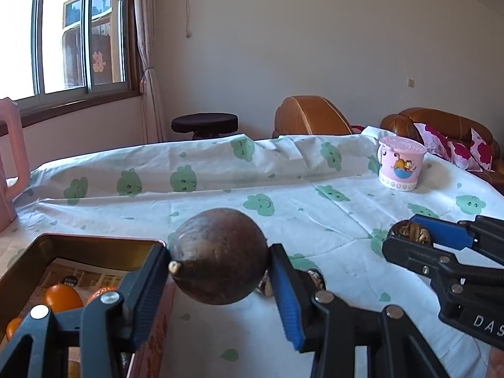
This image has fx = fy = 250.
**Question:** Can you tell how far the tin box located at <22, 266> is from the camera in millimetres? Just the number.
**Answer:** 176

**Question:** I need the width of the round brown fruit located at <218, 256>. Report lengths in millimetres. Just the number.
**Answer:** 46

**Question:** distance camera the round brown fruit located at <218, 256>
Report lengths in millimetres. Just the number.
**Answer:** 99

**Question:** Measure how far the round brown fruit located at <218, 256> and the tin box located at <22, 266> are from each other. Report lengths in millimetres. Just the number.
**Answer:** 211

